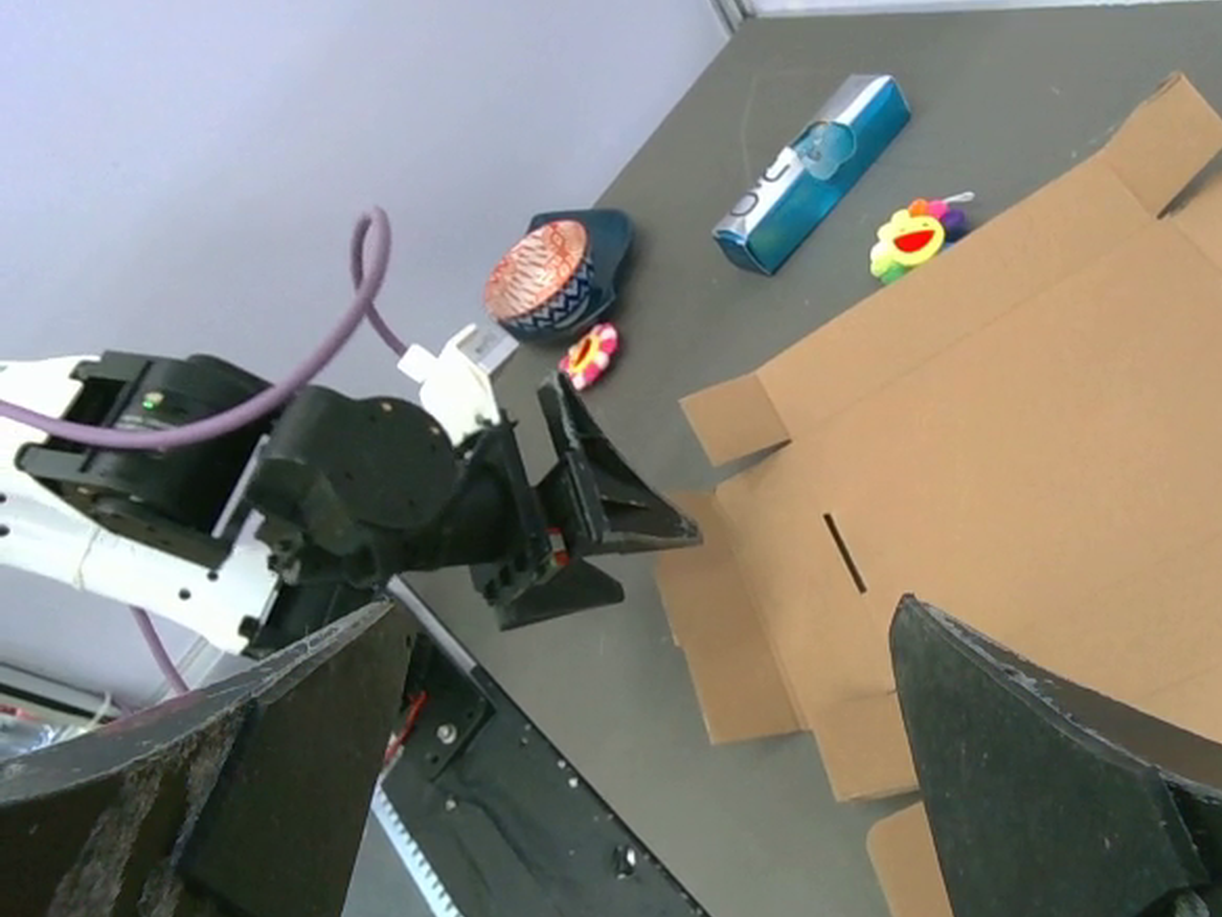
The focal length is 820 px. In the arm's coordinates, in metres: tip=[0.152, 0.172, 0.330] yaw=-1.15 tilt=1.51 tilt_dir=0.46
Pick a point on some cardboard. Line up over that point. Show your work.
Cardboard: pixel (1076, 444)
Spot straight below the gripper: (1001, 904)
Gap right in the image ~ 0.097 m
Gap up in the image ~ 0.232 m
Image right, in the arm's axes = (cos(yaw), sin(yaw)) = (cos(-1.15), sin(-1.15)) = (0.408, -0.913)
Image up, in the arm's axes = (-sin(yaw), cos(yaw)) = (0.913, 0.408)
Move = gap right * image right + gap up * image up = 0.097 * (0.408, -0.913) + 0.232 * (0.913, 0.408) = (0.251, 0.006) m
Target = tip + move = (0.152, 0.172) + (0.251, 0.006) = (0.403, 0.178) m
Distance to move = sqrt(0.251**2 + 0.006**2) = 0.251 m
Lined up before moving (within 0.02 m)? 0.251 >= 0.02, so no
